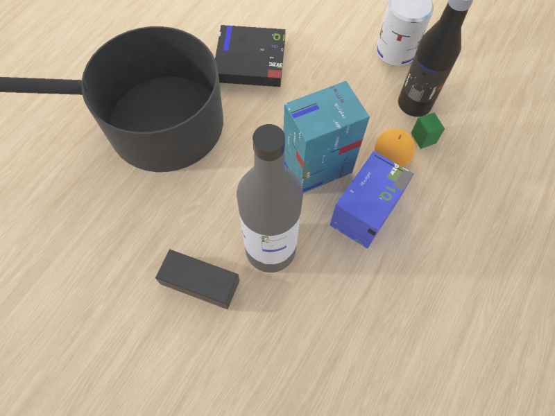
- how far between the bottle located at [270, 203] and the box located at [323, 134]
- 6.1 in.
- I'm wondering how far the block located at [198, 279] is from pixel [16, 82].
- 15.0 in.
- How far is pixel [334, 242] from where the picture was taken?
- 27.9 in.
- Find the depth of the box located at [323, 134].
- 23.9 in.
